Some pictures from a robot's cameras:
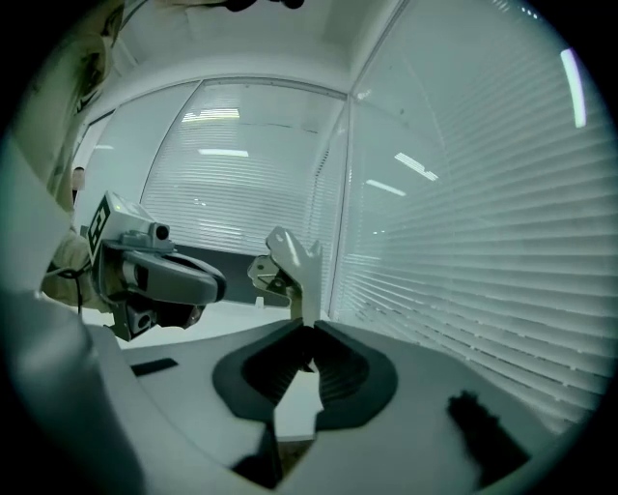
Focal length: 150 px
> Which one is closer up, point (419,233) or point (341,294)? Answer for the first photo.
point (419,233)
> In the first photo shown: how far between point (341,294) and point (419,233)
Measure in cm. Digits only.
48.9
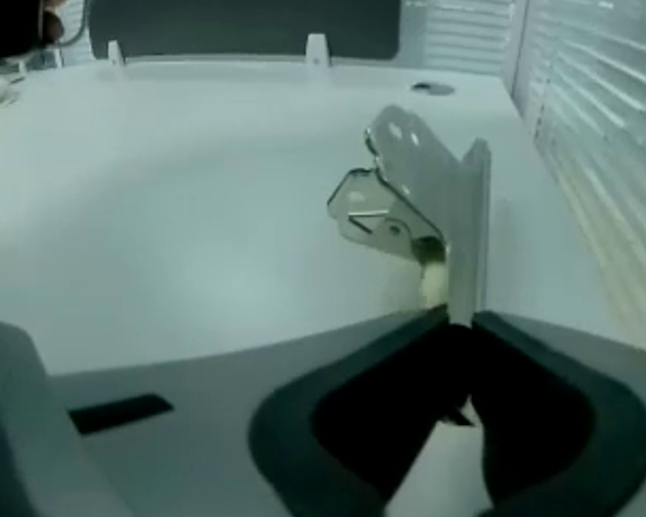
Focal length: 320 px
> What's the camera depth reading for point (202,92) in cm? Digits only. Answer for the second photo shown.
46.3
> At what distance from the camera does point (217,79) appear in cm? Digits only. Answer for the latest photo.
50.1
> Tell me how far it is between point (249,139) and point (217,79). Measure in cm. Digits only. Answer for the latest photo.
24.7
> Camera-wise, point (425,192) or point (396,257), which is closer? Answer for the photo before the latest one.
point (425,192)
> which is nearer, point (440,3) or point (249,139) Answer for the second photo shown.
point (249,139)
